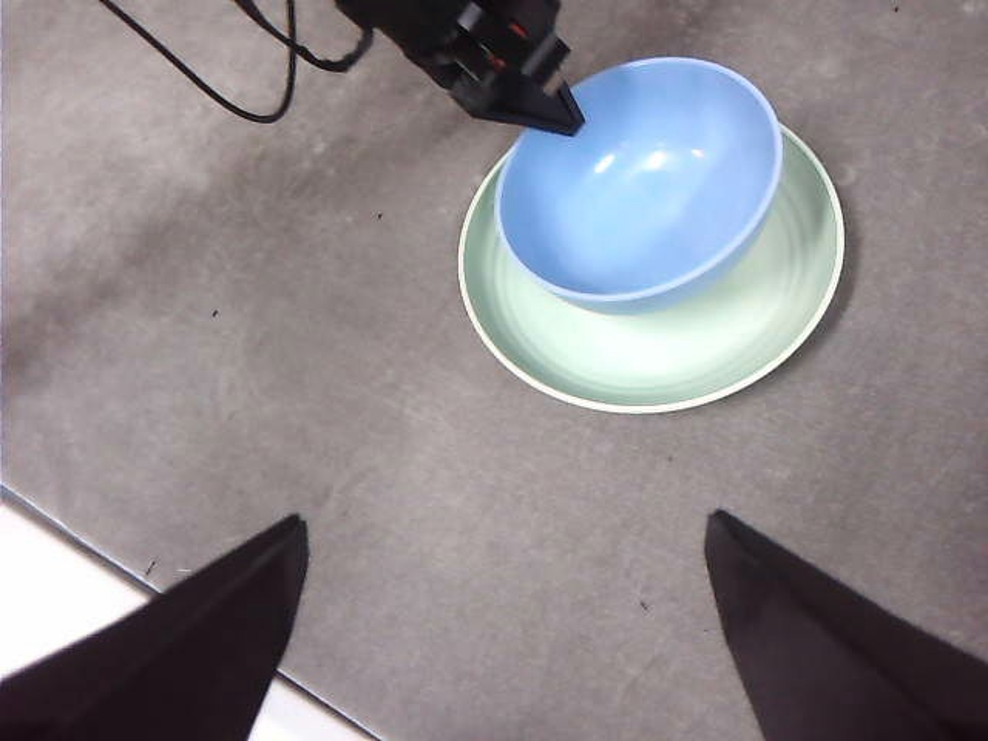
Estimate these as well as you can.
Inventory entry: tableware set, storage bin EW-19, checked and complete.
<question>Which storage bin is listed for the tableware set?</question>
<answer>The tableware set is listed in storage bin EW-19.</answer>
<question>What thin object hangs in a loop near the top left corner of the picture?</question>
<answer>A black cable</answer>
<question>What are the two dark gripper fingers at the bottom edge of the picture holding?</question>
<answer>Nothing</answer>
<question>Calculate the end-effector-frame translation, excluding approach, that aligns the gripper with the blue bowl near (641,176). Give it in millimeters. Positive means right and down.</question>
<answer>[76, -31]</answer>
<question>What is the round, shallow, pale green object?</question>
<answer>Plate</answer>
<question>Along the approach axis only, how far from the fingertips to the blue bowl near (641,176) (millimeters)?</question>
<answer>302</answer>
